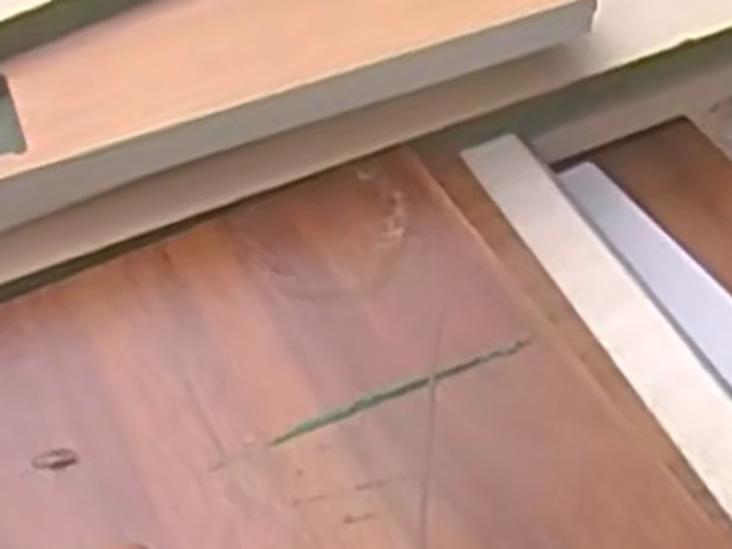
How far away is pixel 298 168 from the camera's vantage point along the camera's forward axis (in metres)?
0.49

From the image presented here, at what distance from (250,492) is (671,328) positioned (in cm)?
15.7

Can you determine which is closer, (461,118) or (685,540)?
(685,540)

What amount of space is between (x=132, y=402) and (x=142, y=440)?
0.02m

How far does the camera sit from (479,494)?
404 mm

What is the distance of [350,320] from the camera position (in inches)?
17.53

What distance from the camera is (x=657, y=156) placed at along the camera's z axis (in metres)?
0.56

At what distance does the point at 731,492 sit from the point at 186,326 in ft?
0.60

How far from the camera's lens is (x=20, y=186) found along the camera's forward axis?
453 millimetres

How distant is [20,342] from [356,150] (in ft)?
0.47

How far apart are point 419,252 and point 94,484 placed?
5.46 inches

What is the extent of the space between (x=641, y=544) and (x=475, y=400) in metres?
0.07

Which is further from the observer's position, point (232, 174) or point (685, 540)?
point (232, 174)

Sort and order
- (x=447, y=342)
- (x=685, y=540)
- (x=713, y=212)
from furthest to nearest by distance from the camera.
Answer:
(x=713, y=212) → (x=447, y=342) → (x=685, y=540)

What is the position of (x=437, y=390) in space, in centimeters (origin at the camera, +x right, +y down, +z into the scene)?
(2.3, 3.7, 42.7)

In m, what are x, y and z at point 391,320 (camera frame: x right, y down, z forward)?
(0.009, 0.015, 0.444)

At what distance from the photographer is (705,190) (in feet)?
1.79

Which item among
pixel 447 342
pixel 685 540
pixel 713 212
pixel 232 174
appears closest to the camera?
pixel 685 540

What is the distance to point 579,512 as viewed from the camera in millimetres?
402

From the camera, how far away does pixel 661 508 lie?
402 mm

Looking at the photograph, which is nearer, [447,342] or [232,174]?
[447,342]

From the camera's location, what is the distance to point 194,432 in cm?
41.8

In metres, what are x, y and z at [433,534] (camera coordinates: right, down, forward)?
(0.020, 0.076, 0.396)
